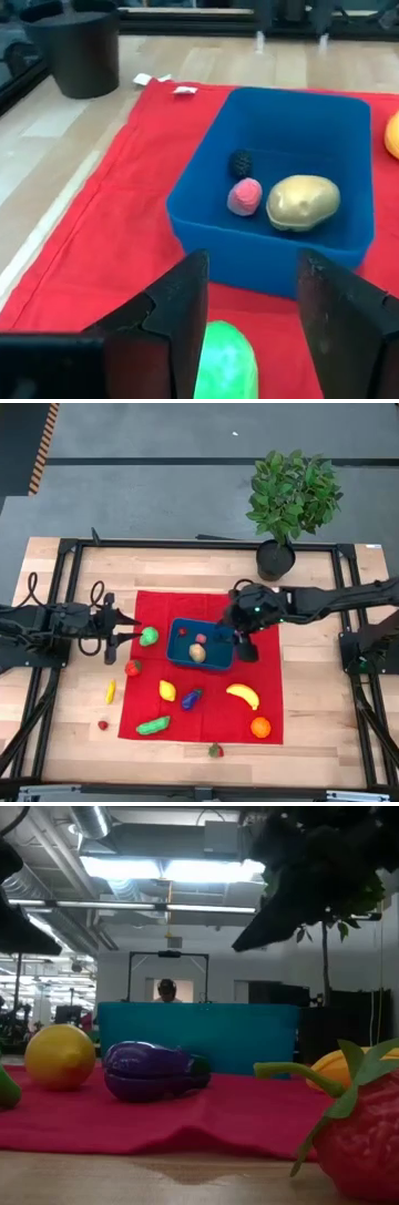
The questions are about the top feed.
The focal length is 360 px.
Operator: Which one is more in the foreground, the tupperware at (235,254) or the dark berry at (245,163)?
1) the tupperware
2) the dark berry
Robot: 1
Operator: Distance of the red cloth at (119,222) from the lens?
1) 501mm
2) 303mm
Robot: 2
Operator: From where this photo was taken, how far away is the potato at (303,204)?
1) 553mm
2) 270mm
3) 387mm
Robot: 2
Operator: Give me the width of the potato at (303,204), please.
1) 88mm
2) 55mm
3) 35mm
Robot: 2
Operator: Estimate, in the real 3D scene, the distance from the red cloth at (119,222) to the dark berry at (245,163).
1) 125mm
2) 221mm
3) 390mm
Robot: 1
